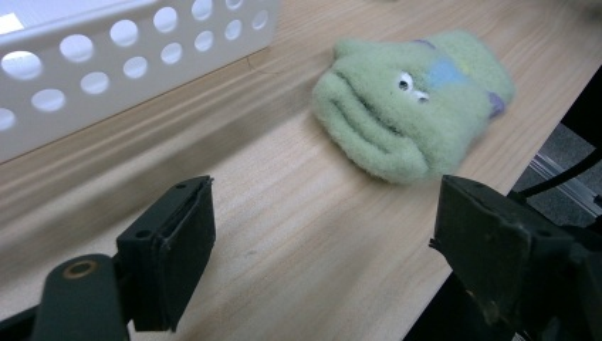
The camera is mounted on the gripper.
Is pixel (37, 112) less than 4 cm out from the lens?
nope
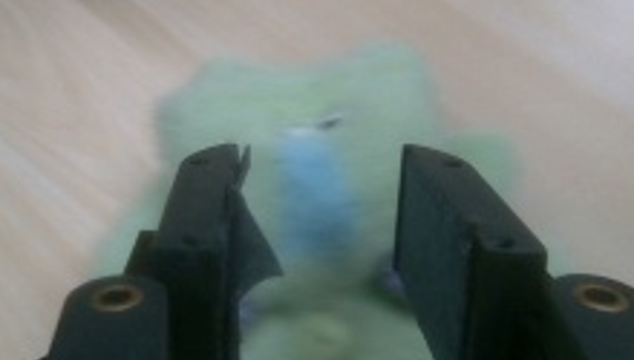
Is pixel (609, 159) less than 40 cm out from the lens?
yep
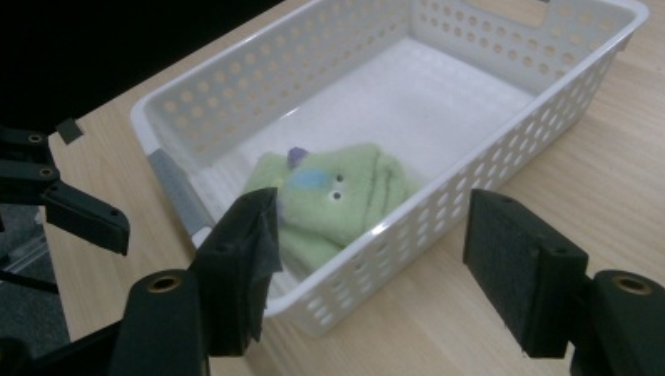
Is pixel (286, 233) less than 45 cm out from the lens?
yep
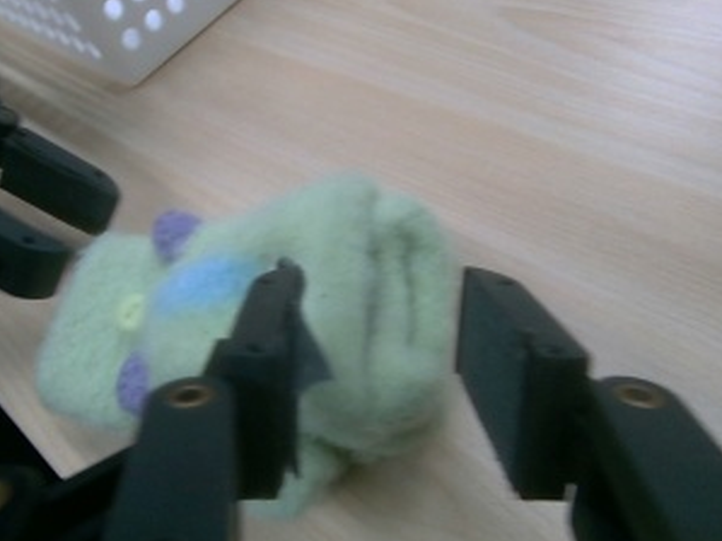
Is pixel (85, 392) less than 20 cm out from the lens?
yep
